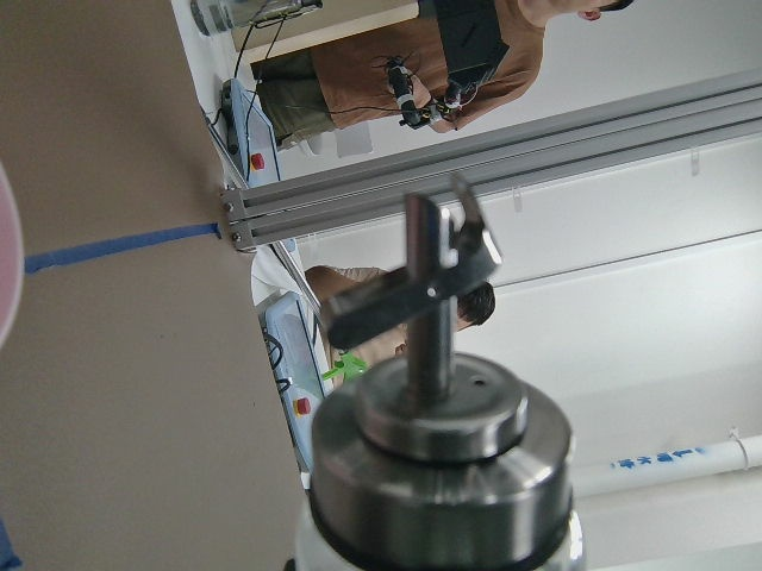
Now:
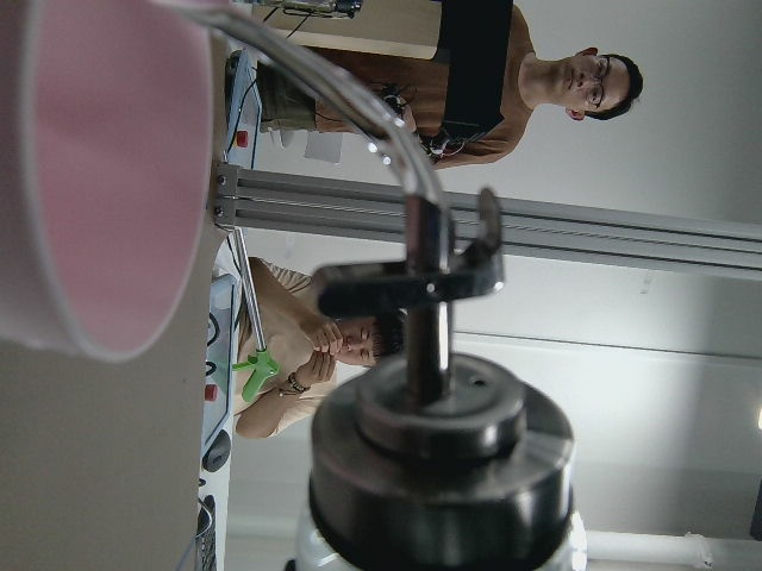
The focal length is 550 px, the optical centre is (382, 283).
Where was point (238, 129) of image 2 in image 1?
[251, 153]
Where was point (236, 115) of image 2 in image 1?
[245, 142]
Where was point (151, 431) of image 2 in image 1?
[231, 459]
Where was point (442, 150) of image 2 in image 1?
[458, 102]
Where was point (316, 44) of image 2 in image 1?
[304, 46]
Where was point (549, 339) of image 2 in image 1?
[643, 254]
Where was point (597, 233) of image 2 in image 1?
[618, 129]
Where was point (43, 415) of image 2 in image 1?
[96, 475]
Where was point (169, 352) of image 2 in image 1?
[227, 382]
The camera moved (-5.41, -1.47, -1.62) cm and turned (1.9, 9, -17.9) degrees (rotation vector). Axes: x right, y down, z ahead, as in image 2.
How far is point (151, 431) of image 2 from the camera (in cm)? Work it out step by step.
Same point in image 1: (231, 459)
Lens distortion: small
Corrected for the turn = (231, 459) rotated by (-1.9, -9, 17.9) degrees = (77, 418)
Shift in x = 77 - 151 = -74 px
Pixels from centre = 77 - 382 = -305 px
Depth = (focal length * move right - pixels from centre * move ahead) / shift = (550 * (-5.41) - (-305) * (-1.62)) / (-74) = (-2975.5 - 494.1) / (-74) = -3469.6 / (-74) = 46.9 cm
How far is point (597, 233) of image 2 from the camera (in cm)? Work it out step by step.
Same point in image 1: (618, 129)
Lens distortion: small
Corrected for the turn = (618, 129) rotated by (-1.9, -9, 17.9) degrees = (552, 218)
Shift in x = 552 - 597 = -45 px
Pixels from centre = 552 - 382 = 170 px
Depth = (focal length * move right - pixels from centre * move ahead) / shift = (550 * (-5.41) - 170 * (-1.62)) / (-45) = (-2975.5 - (-275.4)) / (-45) = -2700.1 / (-45) = 60.0 cm
